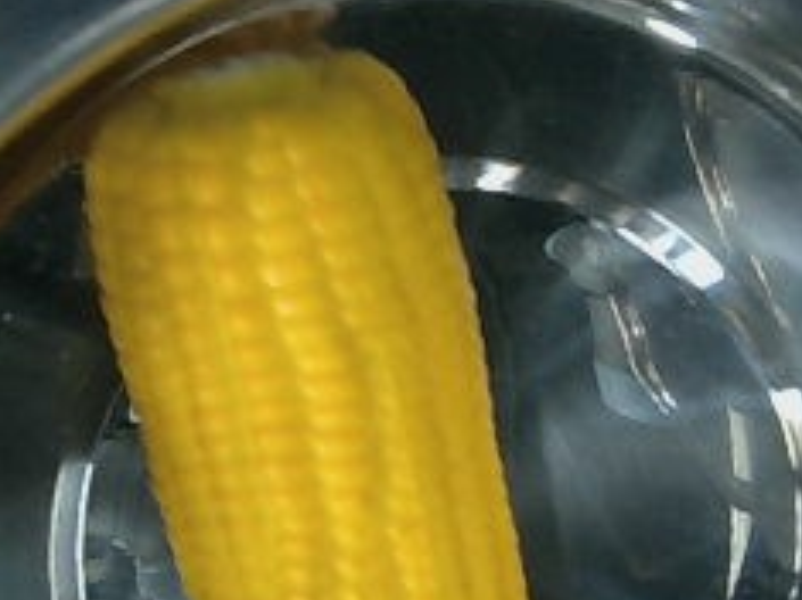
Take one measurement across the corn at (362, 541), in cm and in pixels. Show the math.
True span ≈ 4.7 cm
Edge pixels: (189, 588), (506, 504)
Span in pixels = √((506 - 189)² + (588 - 504)²) = 328 px
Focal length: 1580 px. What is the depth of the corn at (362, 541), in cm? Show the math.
Distance from the camera = focal length · true span / span in pixels = 1580 · 4.7 / 328 = 22.6 cm
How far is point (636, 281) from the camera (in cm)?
28.2
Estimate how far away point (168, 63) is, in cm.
20.6
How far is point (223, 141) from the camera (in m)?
0.21
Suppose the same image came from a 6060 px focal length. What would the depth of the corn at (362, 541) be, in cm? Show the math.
Distance from the camera = focal length · true span / span in pixels = 6060 · 4.7 / 328 = 86.8 cm
